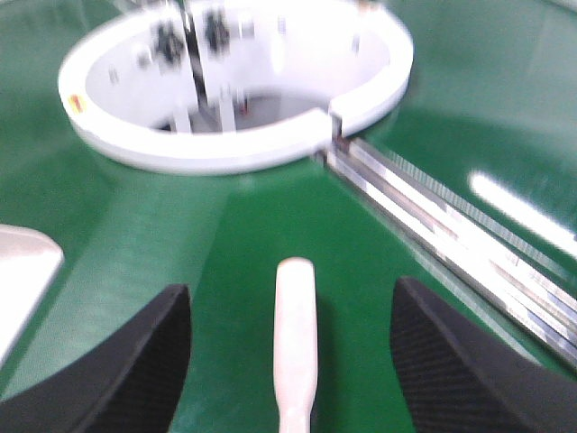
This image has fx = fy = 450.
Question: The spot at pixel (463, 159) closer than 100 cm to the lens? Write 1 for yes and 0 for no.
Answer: 1

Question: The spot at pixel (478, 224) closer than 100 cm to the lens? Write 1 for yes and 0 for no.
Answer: 1

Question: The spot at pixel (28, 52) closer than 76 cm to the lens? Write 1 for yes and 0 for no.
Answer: 0

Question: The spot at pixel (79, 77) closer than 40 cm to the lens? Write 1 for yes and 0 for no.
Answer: 0

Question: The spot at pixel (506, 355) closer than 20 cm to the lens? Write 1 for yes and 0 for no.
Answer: 1

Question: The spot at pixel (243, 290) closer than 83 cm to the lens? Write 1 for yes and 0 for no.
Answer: 1

